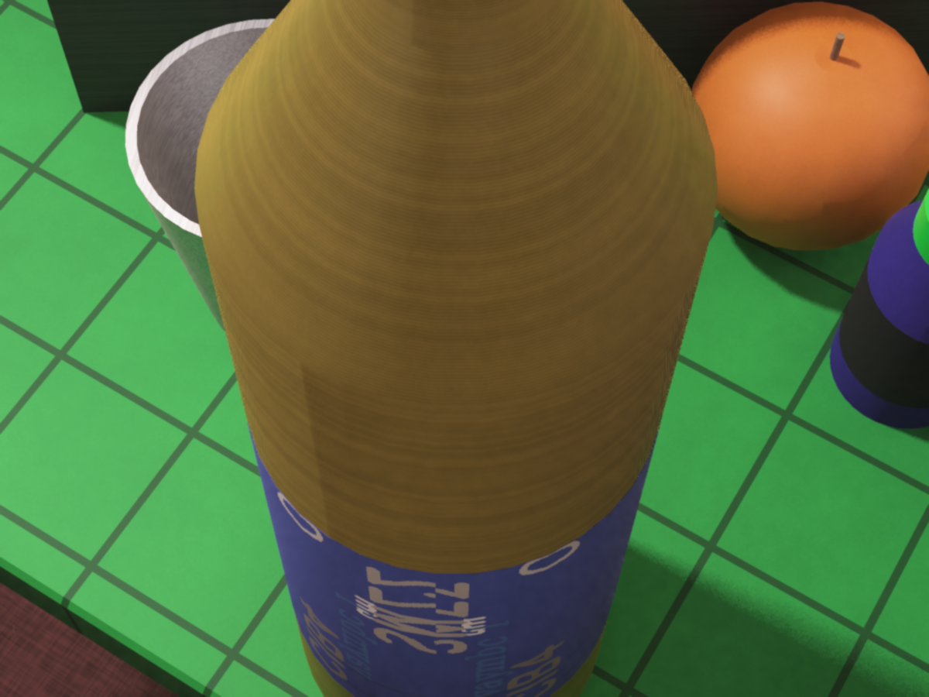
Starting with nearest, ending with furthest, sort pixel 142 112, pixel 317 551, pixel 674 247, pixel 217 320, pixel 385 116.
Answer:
pixel 385 116, pixel 674 247, pixel 317 551, pixel 142 112, pixel 217 320

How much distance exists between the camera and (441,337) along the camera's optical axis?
256 millimetres

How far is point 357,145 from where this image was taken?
24.2 cm

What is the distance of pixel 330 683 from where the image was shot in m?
0.45

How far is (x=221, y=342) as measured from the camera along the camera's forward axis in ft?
1.74

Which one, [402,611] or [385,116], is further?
[402,611]

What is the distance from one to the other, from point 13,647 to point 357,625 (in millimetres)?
817

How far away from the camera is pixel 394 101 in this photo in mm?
235

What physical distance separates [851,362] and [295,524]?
222 millimetres

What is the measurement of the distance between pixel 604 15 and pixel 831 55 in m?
0.27

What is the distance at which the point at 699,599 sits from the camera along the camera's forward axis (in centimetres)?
49.3

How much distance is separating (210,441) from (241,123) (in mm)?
260

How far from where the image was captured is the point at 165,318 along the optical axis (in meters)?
0.53

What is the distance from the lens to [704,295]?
0.54 meters

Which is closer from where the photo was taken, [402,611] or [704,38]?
[402,611]

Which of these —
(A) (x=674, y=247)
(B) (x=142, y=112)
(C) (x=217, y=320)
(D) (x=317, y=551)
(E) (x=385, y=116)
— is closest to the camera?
(E) (x=385, y=116)

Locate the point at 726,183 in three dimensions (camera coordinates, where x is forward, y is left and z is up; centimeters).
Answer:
(51.0, -7.9, 5.0)

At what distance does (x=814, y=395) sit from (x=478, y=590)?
214mm

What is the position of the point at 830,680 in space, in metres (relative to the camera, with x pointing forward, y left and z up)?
(0.482, -0.105, -0.095)

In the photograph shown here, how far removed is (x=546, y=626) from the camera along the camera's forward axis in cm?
37.8

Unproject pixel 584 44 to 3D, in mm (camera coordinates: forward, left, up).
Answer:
(240, -17, 43)

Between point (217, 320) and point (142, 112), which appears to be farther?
point (217, 320)

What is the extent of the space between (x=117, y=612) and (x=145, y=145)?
135 mm
